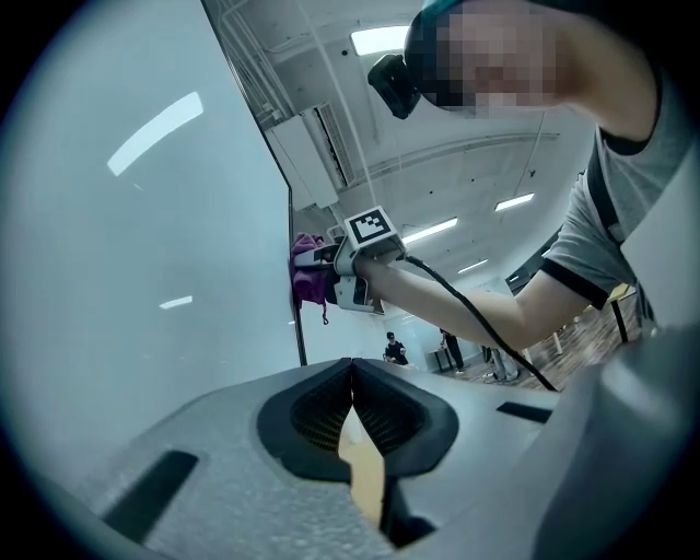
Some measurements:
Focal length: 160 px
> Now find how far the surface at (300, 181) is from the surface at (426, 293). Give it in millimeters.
Approx. 1728 millimeters.
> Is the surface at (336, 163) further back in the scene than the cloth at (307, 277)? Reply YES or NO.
YES.
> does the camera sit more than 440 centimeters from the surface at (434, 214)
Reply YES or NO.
NO.
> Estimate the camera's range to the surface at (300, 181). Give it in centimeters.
Approx. 150.6 centimeters.
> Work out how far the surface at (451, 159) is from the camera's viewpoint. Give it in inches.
Approx. 86.7 inches.
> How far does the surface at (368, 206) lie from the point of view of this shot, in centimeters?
Approx. 290.8 centimeters.
